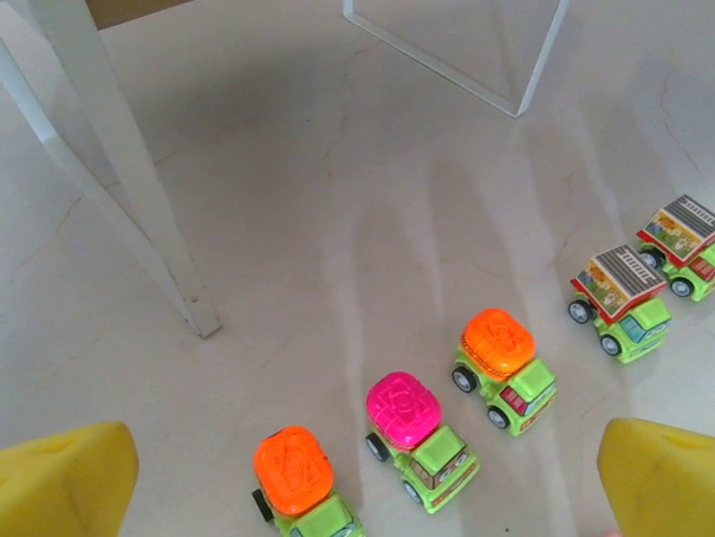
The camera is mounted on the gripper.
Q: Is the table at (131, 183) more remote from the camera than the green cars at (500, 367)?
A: no
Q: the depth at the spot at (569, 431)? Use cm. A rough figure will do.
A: Depth: 22 cm.
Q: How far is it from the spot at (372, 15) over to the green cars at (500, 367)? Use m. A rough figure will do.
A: ~0.38 m
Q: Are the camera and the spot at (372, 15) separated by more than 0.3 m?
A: yes
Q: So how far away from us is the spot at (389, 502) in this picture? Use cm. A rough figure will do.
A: Depth: 19 cm.
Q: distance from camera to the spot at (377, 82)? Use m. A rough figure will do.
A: Approximately 0.38 m.
